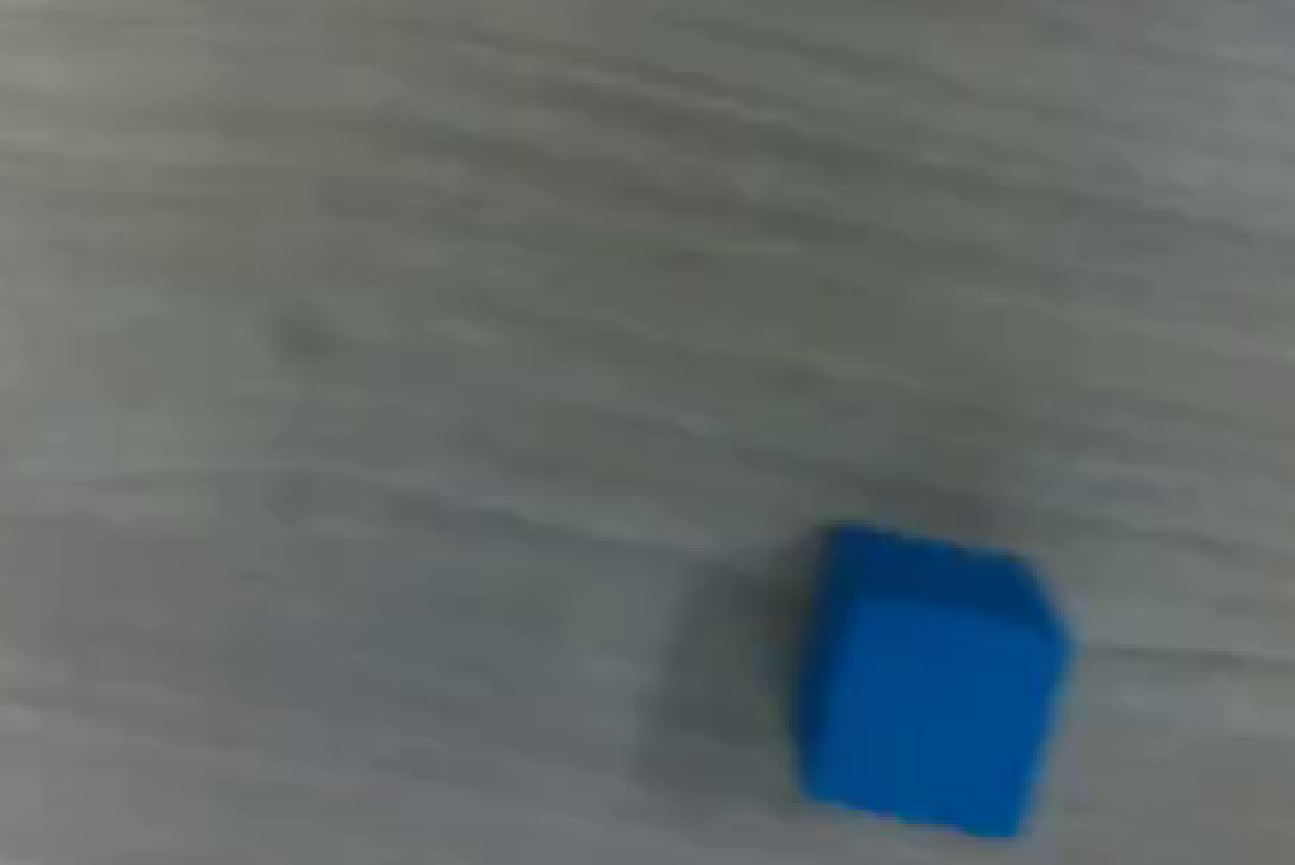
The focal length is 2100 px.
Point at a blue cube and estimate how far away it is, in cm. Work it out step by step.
Location: (938, 649)
Edge pixels: (902, 815), (958, 549)
Apparent size = √((958 - 902)² + (815 - 549)²) = 272 px
True size ≈ 3.3 cm
Distance from the camera = focal length × true size / apparent size = 2100 × 3.3 / 272 = 25.5 cm
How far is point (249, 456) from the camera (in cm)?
25.9
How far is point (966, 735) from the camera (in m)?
0.24
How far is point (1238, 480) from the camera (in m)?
0.26
